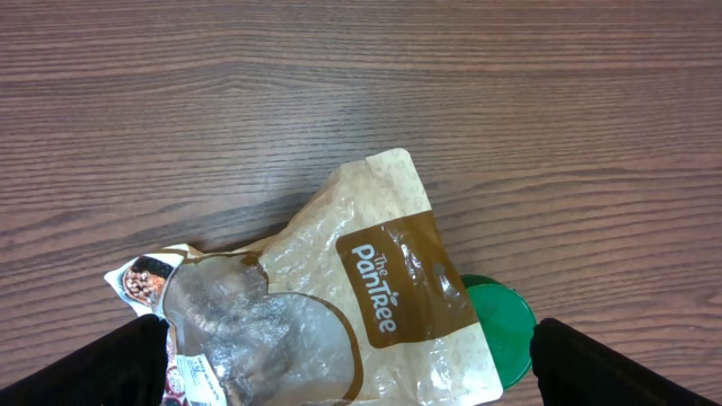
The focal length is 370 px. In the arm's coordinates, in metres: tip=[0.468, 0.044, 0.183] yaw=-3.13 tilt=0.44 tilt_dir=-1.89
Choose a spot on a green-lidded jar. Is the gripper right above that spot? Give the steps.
Green-lidded jar: at (504, 314)
Where the gripper would land: (327, 258)
Offset right in the picture ≈ 0.101 m
Offset up in the picture ≈ -0.031 m
Picture right, in the arm's axes = (cos(yaw), sin(yaw)) = (cos(-3.13), sin(-3.13)) = (-1.000, -0.012)
Picture up, in the arm's axes = (-sin(yaw), cos(yaw)) = (0.012, -1.000)
Move = offset right · picture right + offset up · picture up = 0.101 · (-1.000, -0.012) + (-0.031) · (0.012, -1.000) = (-0.101, 0.030) m
New position = tip + move = (0.468, 0.044) + (-0.101, 0.030) = (0.367, 0.074) m
Distance to move = √((-0.101)² + 0.030²) = 0.105 m
Lined up (within 0.02 m)? 0.105 ≥ 0.02, so no
